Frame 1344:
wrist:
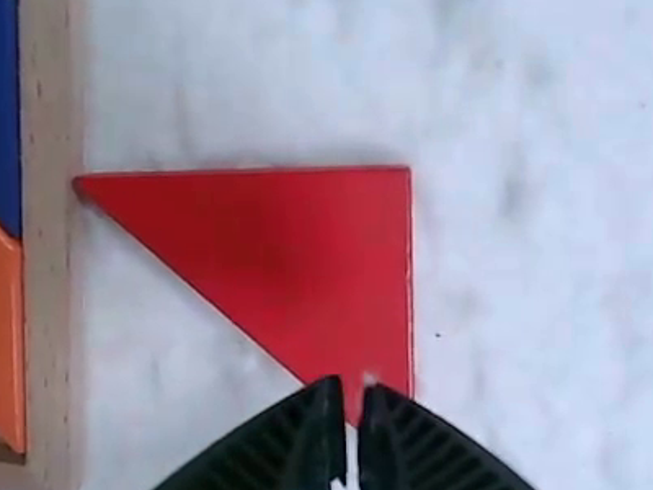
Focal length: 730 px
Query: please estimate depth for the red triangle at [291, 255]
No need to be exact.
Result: About 15 cm
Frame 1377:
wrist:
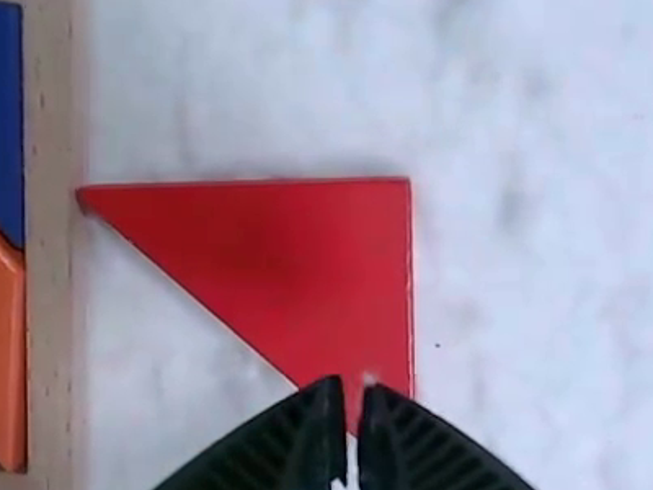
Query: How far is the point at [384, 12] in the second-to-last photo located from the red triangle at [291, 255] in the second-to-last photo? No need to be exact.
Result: About 5 cm
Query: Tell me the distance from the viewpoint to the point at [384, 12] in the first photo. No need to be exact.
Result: About 15 cm
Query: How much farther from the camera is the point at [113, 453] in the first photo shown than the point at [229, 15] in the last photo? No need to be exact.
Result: 2 cm
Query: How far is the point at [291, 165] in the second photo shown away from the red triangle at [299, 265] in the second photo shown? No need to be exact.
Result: About 2 cm
